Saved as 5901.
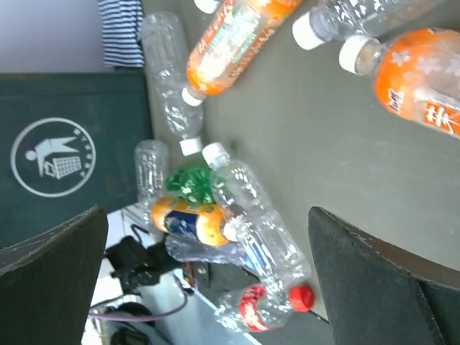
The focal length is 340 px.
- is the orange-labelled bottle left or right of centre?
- right
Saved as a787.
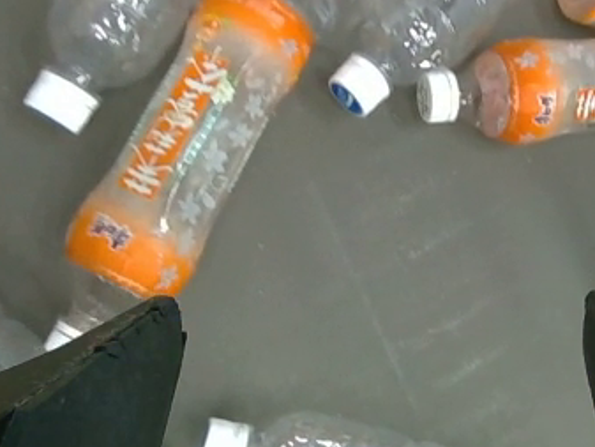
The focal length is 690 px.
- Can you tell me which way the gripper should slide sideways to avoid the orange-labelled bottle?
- left
